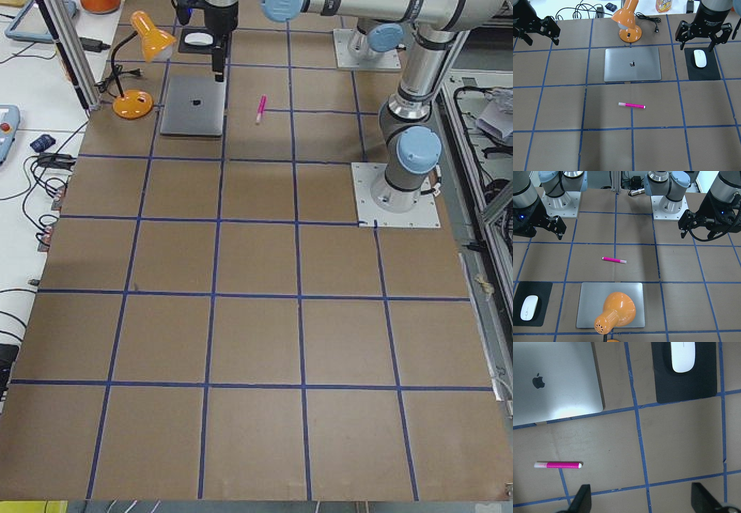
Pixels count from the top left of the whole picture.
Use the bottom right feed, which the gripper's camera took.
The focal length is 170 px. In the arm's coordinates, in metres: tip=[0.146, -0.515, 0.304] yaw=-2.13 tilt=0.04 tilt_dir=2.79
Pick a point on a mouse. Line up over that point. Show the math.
Mouse: at (683, 358)
Where the gripper would land: (631, 431)
Error right in the picture ≈ 0.130 m
Error up in the picture ≈ 0.186 m
Picture right, in the arm's axes = (cos(yaw), sin(yaw)) = (cos(-2.13), sin(-2.13)) = (-0.531, -0.848)
Picture up, in the arm's axes = (-sin(yaw), cos(yaw)) = (0.848, -0.531)
Move = error right × picture right + error up × picture up = 0.130 × (-0.531, -0.848) + 0.186 × (0.848, -0.531) = (0.089, -0.209) m
New position = tip + move = (0.146, -0.515) + (0.089, -0.209) = (0.235, -0.724) m
Distance to move = √(0.089² + (-0.209)²) = 0.227 m
Lined up already (within 0.02 m)? 0.227 ≥ 0.02, so no
